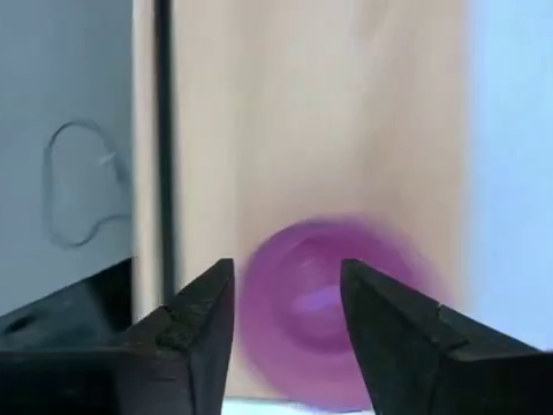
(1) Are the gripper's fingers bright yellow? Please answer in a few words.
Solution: No, they are black.
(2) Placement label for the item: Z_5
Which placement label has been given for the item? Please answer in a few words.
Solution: Z_5
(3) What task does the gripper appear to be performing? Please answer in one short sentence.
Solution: The gripper appears to be reaching toward a round purple dish, possibly to pick it up.
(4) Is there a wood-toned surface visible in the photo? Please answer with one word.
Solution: Yes
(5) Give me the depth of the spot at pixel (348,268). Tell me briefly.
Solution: The spot at pixel (348,268) is at a depth of 10.1 cm.
